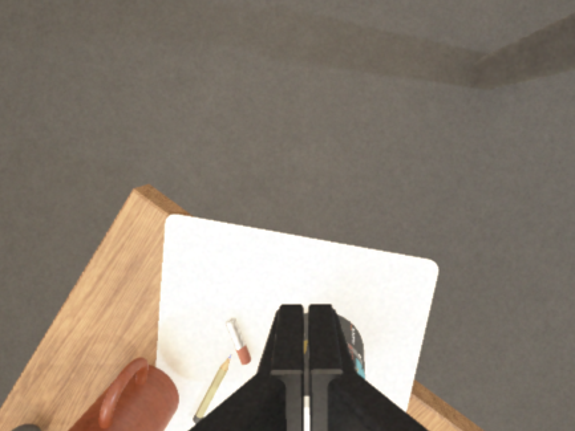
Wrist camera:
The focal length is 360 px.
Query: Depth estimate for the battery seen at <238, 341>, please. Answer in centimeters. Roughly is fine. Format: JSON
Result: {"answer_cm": 33}
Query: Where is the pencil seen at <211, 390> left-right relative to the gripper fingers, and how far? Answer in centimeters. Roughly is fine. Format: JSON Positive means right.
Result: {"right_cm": -9}
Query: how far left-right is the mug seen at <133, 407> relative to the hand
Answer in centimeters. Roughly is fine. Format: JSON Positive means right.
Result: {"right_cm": -15}
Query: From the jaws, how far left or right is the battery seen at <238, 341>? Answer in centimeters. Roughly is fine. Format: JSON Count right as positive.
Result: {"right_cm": -6}
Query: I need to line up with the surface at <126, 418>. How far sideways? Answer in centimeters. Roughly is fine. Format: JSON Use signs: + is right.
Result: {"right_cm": -15}
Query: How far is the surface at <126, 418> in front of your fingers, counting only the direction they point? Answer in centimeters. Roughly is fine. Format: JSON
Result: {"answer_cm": 18}
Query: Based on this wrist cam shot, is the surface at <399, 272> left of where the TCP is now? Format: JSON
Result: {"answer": false}
